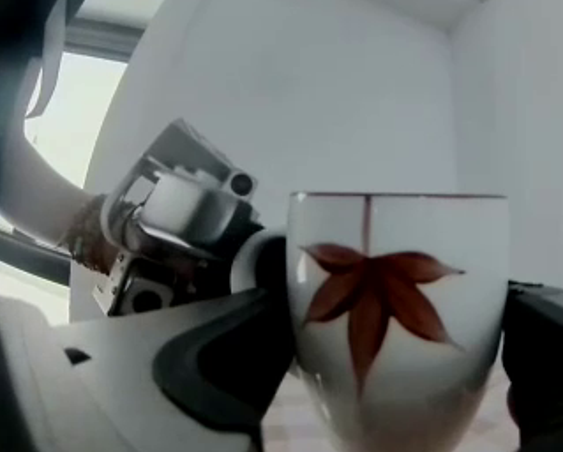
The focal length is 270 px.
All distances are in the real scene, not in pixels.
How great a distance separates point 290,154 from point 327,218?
67.6 centimetres

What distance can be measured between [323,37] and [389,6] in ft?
1.231

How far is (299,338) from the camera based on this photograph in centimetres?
8.4

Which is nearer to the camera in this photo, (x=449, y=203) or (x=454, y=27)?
(x=449, y=203)

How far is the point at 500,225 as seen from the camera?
5.6 centimetres

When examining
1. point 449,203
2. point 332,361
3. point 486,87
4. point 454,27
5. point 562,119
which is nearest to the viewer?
point 449,203

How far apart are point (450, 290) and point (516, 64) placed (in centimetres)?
85.2

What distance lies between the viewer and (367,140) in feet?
2.412

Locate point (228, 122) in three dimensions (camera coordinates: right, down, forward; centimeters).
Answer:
(-15.2, -26.3, 70.7)

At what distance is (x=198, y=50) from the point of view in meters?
0.702

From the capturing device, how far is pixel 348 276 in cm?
6.5

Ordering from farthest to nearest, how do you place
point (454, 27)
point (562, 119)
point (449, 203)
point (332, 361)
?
1. point (454, 27)
2. point (562, 119)
3. point (332, 361)
4. point (449, 203)

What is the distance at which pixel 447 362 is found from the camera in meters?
0.062

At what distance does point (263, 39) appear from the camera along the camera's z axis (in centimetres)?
71.8

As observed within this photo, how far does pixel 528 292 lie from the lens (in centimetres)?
5.7

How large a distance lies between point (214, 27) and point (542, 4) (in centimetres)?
99.5

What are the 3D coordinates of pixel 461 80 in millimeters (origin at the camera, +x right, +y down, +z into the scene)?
(628, -525, 709)

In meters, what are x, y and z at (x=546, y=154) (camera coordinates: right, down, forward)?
(0.602, -0.138, 0.394)

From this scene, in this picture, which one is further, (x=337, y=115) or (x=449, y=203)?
(x=337, y=115)

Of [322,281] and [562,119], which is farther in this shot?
[562,119]

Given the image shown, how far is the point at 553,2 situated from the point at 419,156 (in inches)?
25.13

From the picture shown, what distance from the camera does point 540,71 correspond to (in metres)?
0.370

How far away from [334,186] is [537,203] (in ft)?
1.770
